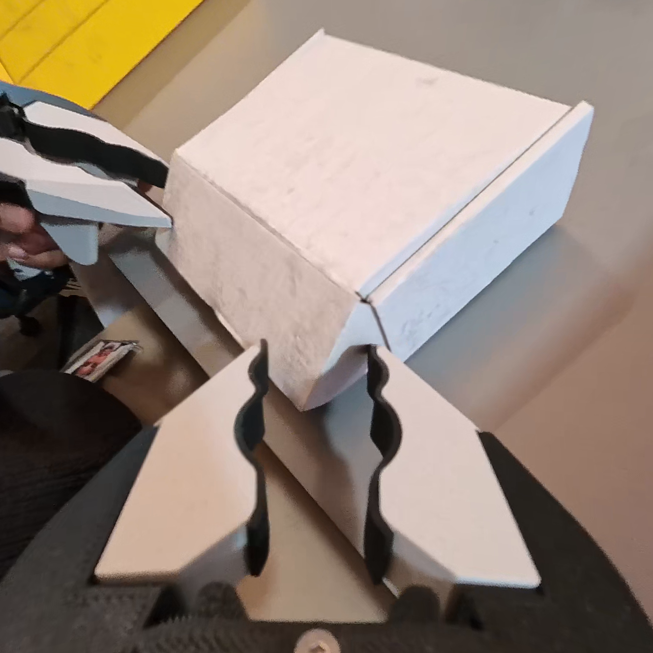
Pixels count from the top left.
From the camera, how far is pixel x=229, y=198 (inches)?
7.2 in
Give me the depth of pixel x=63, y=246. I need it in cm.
23.7 cm
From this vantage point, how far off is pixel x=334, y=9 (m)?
0.375 m
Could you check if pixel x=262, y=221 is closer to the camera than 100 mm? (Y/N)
N
